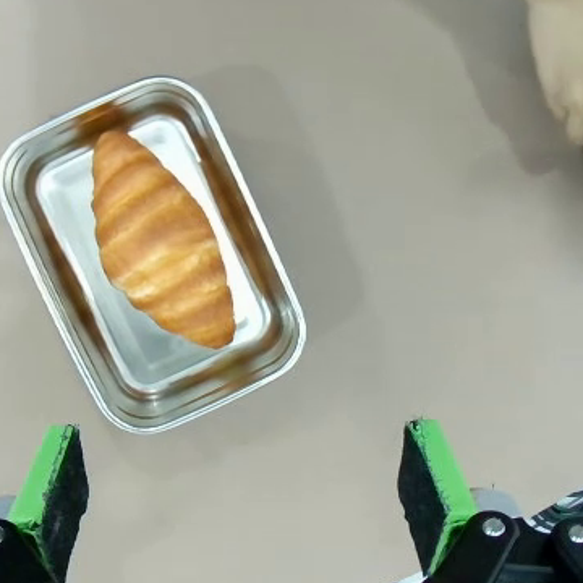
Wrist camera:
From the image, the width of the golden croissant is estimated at 0.066 metres.
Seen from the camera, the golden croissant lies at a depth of 0.329 metres.
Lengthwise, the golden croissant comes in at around 0.121 metres.
